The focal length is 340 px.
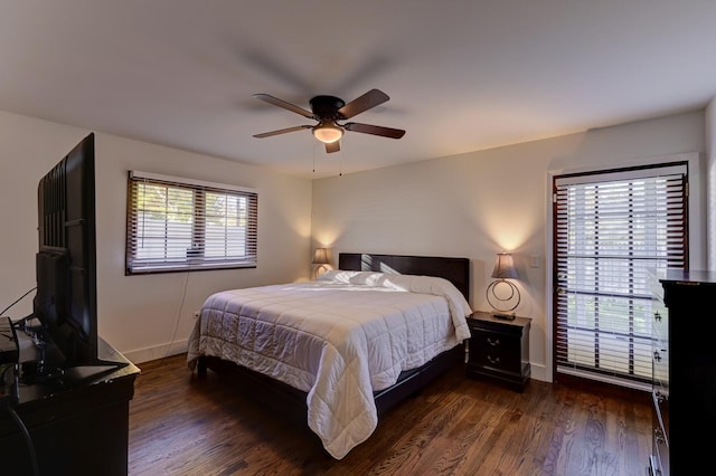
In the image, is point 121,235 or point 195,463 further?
point 121,235

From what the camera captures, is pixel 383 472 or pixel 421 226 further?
pixel 421 226

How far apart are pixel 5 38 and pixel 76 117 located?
51.5 inches

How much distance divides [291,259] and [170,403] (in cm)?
281

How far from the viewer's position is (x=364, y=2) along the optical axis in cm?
157

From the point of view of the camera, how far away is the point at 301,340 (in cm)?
235

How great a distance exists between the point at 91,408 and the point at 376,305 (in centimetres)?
223

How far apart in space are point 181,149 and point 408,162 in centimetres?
279

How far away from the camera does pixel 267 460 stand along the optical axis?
2090 mm

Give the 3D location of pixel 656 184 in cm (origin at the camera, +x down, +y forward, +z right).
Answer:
(-45, 286, 253)

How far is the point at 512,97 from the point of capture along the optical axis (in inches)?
99.3

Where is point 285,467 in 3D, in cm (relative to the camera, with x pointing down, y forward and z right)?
(138, 203, -43)

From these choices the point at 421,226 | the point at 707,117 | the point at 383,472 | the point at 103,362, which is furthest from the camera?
the point at 421,226

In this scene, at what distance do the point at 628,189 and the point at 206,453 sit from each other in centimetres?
391

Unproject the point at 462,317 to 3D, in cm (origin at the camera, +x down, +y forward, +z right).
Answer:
(81, 342, 106)

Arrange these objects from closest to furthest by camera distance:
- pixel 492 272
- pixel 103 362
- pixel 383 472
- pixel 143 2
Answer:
1. pixel 103 362
2. pixel 143 2
3. pixel 383 472
4. pixel 492 272

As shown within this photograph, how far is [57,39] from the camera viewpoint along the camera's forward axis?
1.86m

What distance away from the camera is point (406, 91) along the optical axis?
2.43 meters

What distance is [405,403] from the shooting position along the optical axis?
2.87 meters

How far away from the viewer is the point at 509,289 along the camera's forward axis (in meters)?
3.63

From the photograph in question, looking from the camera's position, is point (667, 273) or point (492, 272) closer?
point (667, 273)

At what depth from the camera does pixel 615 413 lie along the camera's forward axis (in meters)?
2.71

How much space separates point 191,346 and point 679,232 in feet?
14.5
